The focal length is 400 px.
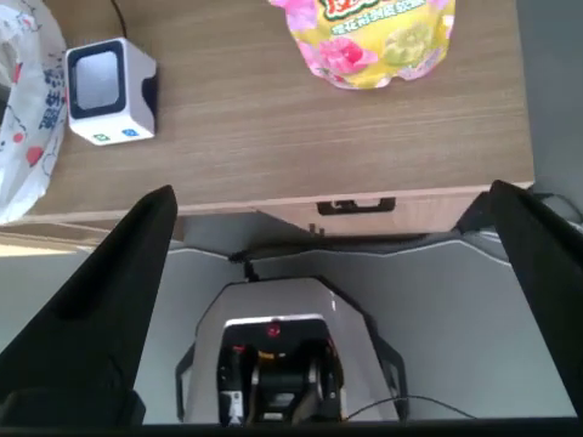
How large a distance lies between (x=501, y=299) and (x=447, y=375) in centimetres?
25.9

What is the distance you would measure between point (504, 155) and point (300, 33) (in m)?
0.248

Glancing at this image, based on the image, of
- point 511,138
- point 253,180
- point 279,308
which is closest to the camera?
point 511,138

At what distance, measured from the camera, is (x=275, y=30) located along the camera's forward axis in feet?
1.669

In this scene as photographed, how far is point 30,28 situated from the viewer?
525mm

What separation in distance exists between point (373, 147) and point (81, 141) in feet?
1.344

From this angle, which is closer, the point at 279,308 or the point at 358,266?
the point at 279,308

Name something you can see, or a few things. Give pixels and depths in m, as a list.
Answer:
- pouch [379, 35]: 0.372 m
- scanner [106, 90]: 0.495 m

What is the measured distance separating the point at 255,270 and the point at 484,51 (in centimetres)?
95.2

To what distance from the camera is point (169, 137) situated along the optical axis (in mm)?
529

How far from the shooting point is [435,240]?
3.791 feet

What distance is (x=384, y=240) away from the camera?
3.888 ft

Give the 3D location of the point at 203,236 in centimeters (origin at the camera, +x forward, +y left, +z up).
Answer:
(130.0, 28.4, -5.6)

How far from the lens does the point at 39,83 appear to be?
0.532 meters

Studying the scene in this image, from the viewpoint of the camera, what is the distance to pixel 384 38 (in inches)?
14.79

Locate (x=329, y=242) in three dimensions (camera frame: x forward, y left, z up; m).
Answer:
(1.206, -0.118, -0.071)

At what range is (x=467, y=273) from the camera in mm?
1120

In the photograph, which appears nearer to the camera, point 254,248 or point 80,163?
point 80,163
